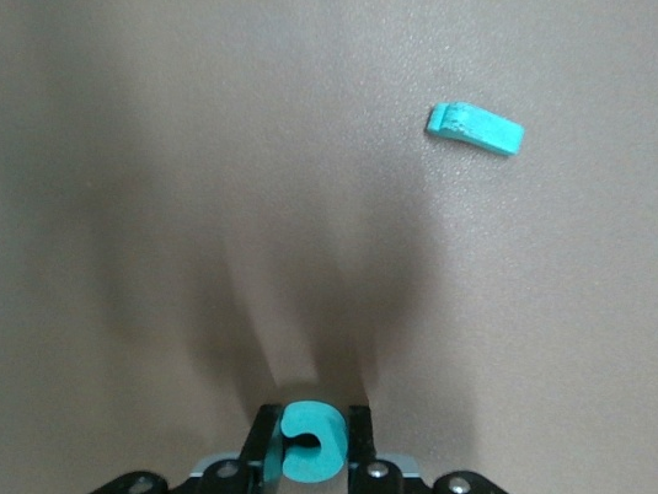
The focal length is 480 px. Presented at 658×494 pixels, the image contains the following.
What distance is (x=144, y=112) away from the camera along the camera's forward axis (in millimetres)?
146

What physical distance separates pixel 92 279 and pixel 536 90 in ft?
0.49

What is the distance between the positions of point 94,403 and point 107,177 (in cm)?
7.5

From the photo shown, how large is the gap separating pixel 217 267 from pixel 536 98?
0.358 ft

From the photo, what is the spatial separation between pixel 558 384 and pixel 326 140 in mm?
106

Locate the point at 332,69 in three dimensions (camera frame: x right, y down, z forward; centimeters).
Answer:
(0.1, -5.2, 14.1)

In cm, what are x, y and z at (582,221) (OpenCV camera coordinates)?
(7.7, -0.8, 14.2)

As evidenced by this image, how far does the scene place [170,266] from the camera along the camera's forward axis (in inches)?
5.95

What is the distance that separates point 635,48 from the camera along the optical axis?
136mm

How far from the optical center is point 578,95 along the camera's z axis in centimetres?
13.8

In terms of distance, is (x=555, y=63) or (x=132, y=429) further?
(x=132, y=429)

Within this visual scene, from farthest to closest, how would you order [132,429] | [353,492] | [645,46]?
[132,429]
[645,46]
[353,492]

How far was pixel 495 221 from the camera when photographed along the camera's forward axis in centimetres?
14.4

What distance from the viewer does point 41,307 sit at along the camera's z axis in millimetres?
155

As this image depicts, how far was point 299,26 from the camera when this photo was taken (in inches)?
5.52

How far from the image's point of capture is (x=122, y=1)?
0.466 feet

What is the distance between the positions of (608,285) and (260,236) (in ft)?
0.36

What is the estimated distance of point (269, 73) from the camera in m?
0.14

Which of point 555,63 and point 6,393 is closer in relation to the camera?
point 555,63

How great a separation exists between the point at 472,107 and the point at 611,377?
0.10 metres

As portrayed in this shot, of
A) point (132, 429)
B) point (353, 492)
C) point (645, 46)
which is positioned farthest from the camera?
point (132, 429)

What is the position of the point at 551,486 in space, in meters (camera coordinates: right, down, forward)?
(0.074, 0.079, 0.153)
